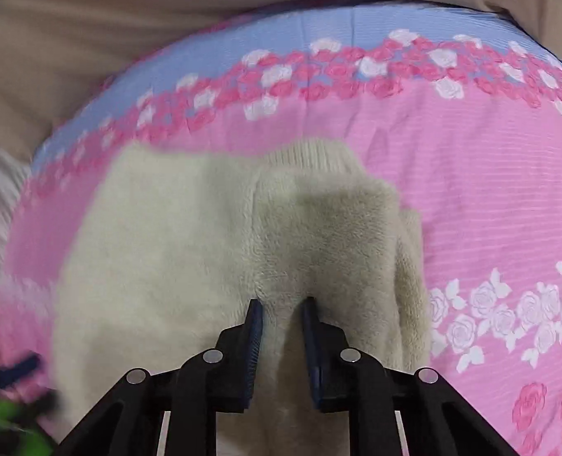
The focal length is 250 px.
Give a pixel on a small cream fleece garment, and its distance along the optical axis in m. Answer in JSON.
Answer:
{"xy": [152, 265], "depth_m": 0.143}

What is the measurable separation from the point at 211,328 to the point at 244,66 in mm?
328

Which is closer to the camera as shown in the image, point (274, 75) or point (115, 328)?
point (115, 328)

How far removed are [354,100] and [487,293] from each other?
20.5 centimetres

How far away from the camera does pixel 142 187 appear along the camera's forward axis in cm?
16.8

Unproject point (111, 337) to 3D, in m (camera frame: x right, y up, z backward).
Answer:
(-0.108, -0.066, -0.123)

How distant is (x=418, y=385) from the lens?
0.057 metres

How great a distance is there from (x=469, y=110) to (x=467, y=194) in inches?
4.19

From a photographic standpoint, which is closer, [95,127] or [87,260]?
[87,260]

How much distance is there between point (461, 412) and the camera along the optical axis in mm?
42

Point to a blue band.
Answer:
[284,30]

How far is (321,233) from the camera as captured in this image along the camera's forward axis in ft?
0.393

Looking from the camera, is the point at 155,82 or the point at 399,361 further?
the point at 155,82

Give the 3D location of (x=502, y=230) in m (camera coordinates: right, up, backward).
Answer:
(0.166, 0.002, -0.137)

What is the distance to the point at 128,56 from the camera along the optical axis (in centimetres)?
45.7

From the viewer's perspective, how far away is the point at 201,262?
0.454 ft

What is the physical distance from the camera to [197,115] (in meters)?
0.281

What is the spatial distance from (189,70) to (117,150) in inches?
6.85

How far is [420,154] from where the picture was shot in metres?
0.178

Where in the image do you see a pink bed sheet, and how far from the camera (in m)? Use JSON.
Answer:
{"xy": [490, 199], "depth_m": 0.148}
